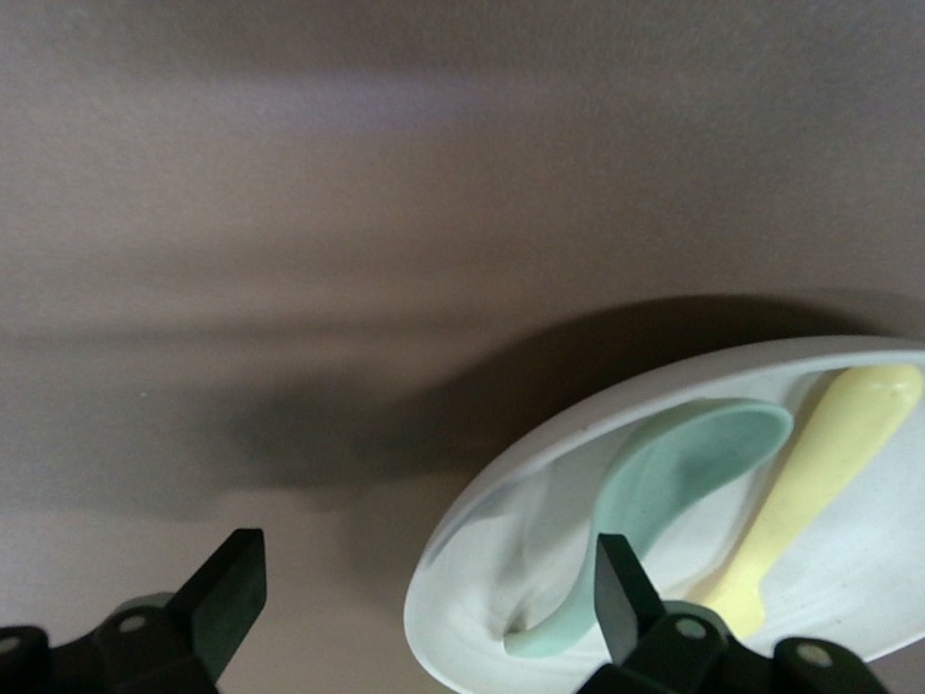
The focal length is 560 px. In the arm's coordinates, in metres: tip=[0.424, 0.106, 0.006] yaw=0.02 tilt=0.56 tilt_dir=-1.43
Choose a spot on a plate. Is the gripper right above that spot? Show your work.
Plate: at (499, 563)
Where the gripper would land: (431, 565)
Offset right in the image ~ 0.023 m
Offset up in the image ~ -0.021 m
Image right, in the arm's axes = (cos(yaw), sin(yaw)) = (cos(0.02), sin(0.02)) = (1.000, 0.020)
Image up, in the arm's axes = (-sin(yaw), cos(yaw)) = (-0.020, 1.000)
Move = offset right * image right + offset up * image up = 0.023 * (1.000, 0.020) + (-0.021) * (-0.020, 1.000) = (0.023, -0.021) m
Target = tip + move = (0.424, 0.106) + (0.023, -0.021) = (0.447, 0.085) m
Distance to move = sqrt(0.023**2 + (-0.021)**2) = 0.031 m
Lined up (within 0.02 m)? 0.031 >= 0.02, so no
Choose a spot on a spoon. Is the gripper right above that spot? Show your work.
Spoon: at (698, 444)
Where the gripper would land: (431, 565)
Offset right in the image ~ 0.074 m
Offset up in the image ~ 0.038 m
Image right, in the arm's axes = (cos(yaw), sin(yaw)) = (cos(0.02), sin(0.02)) = (1.000, 0.020)
Image up, in the arm's axes = (-sin(yaw), cos(yaw)) = (-0.020, 1.000)
Move = offset right * image right + offset up * image up = 0.074 * (1.000, 0.020) + 0.038 * (-0.020, 1.000) = (0.073, 0.039) m
Target = tip + move = (0.424, 0.106) + (0.073, 0.039) = (0.497, 0.145) m
Distance to move = sqrt(0.073**2 + 0.039**2) = 0.083 m
Lined up (within 0.02 m)? 0.083 >= 0.02, so no
